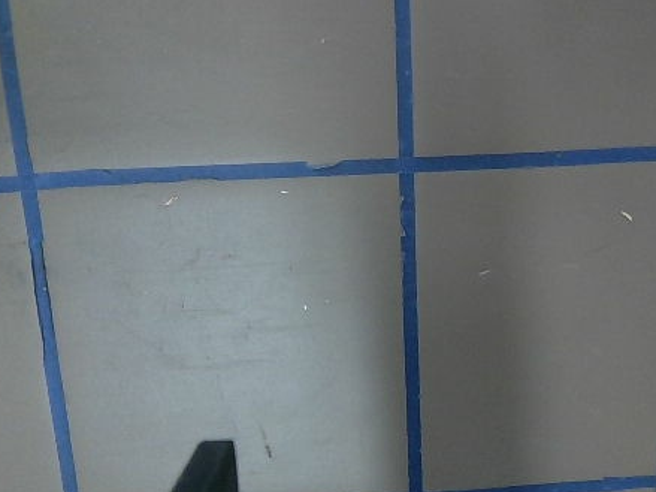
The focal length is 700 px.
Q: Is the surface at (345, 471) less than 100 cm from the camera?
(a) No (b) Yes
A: b
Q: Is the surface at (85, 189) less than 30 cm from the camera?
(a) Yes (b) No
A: b
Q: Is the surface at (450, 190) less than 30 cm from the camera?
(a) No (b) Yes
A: a
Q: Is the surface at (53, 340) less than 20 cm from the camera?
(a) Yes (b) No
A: b
